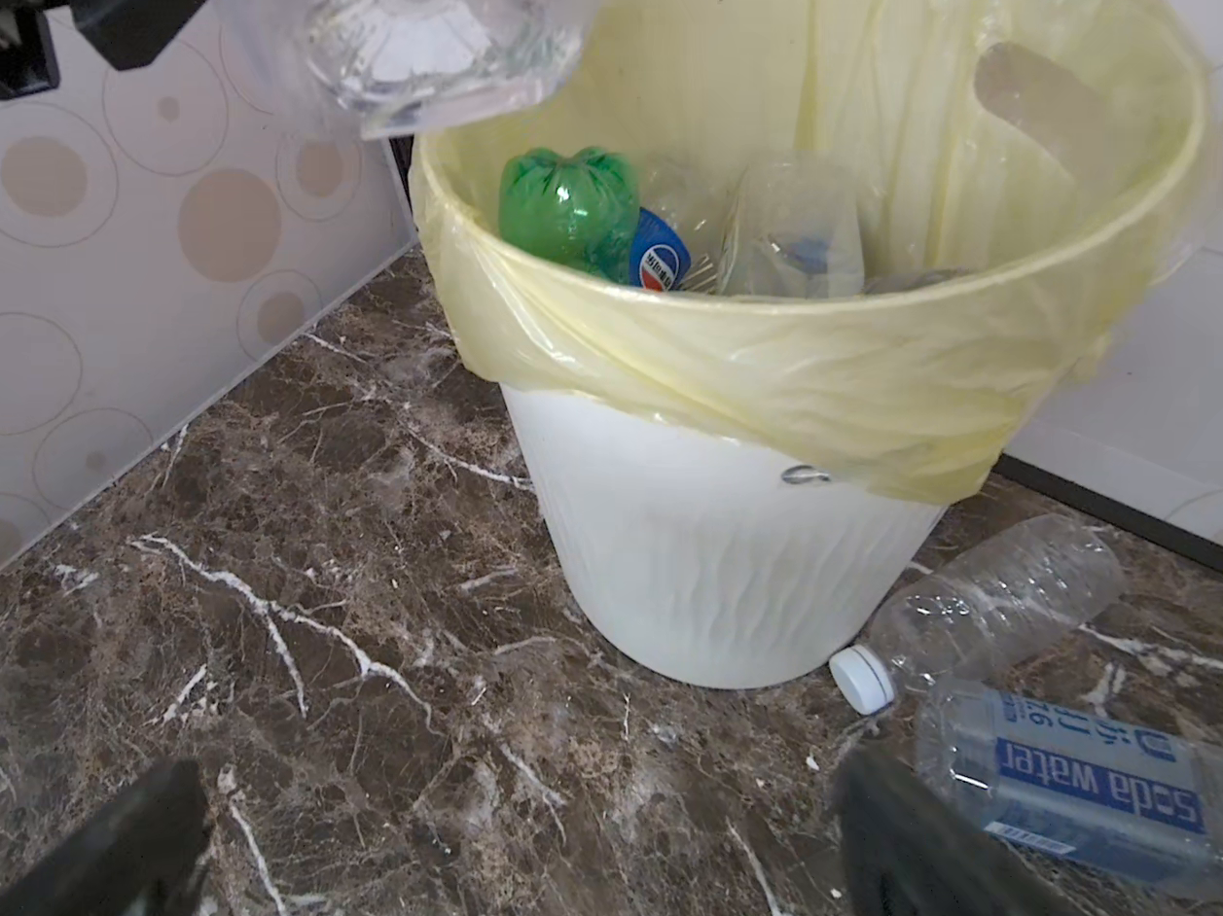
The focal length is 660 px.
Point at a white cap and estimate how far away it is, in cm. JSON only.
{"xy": [855, 666], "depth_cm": 36.3}
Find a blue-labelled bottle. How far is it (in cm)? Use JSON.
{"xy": [1115, 795], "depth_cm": 28.8}
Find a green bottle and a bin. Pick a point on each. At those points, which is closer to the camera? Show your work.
Green bottle: pixel (569, 199), depth: about 27.7 cm
Bin: pixel (751, 442), depth: about 20.0 cm
Comparison: 20.0 < 27.7
Closer: bin
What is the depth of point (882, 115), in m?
0.339
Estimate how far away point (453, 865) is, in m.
0.361
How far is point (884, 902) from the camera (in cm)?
8.2
